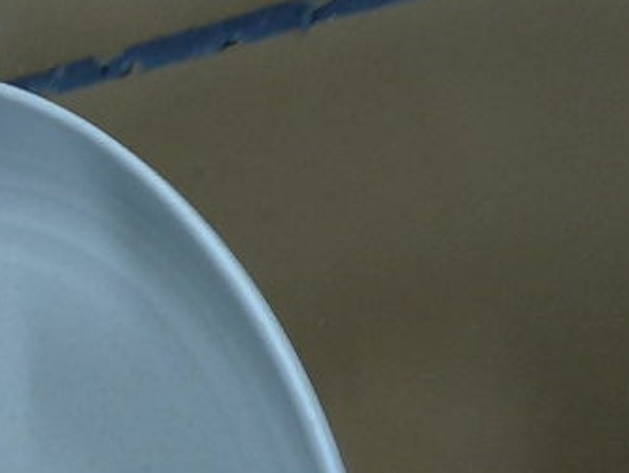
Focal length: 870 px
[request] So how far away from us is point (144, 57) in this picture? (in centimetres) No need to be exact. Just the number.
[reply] 30
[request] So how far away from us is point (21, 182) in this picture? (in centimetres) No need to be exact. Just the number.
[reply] 20
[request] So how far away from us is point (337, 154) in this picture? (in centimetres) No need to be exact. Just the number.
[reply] 28
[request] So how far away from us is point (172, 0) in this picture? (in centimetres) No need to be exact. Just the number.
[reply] 30
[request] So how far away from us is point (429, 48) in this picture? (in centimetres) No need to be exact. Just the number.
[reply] 27
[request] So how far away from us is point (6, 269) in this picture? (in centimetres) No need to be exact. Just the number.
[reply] 20
